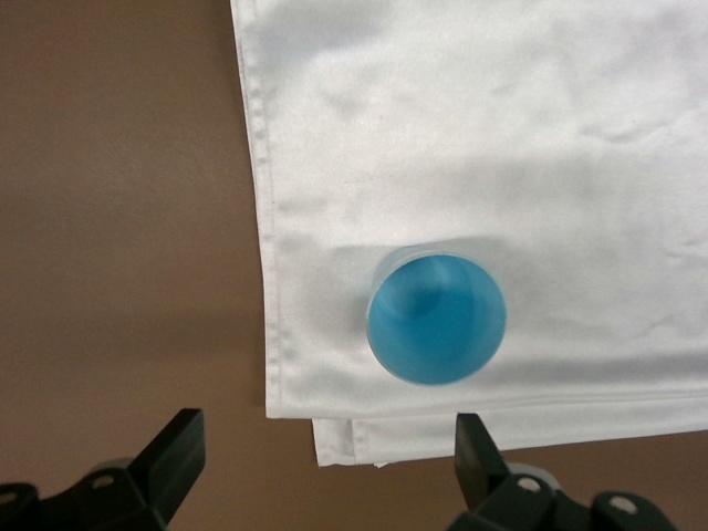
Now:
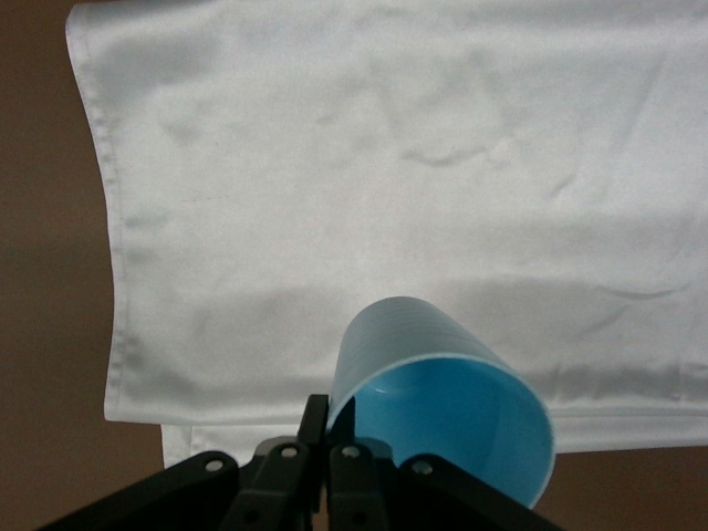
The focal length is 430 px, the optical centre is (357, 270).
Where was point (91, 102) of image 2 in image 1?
[249, 70]
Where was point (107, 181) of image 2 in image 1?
[259, 161]
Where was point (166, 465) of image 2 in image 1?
[320, 459]
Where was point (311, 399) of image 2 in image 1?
on the gripper
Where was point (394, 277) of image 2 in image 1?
[563, 259]
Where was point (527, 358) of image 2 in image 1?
[690, 337]
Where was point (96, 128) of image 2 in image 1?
[251, 101]
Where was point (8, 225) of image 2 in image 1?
[141, 211]
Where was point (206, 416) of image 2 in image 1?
[368, 408]
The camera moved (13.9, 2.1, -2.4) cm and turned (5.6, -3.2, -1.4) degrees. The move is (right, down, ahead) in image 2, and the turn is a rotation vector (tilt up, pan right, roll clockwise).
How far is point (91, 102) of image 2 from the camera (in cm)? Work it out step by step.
Match in image 1: (249, 70)
Lens distortion: small
Without the rotation = (249, 70) rotated by (-5.6, 3.2, 1.4) degrees = (282, 119)
Shift in x = 282 - 91 = 191 px
Pixels from centre = 282 - 357 = -75 px
Depth = (focal length * move right - pixels from centre * move ahead) / shift = (430 * 13.9 - (-75) * (-2.4)) / 191 = (5977 - 180) / 191 = 5797 / 191 = 30.4 cm
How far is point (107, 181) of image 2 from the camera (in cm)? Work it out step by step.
Match in image 1: (259, 161)
Lens distortion: small
Without the rotation = (259, 161) rotated by (-5.6, 3.2, 1.4) degrees = (288, 204)
Shift in x = 288 - 107 = 181 px
Pixels from centre = 288 - 357 = -69 px
Depth = (focal length * move right - pixels from centre * move ahead) / shift = (430 * 13.9 - (-69) * (-2.4)) / 181 = (5977 - 165.6) / 181 = 5811.4 / 181 = 32.1 cm
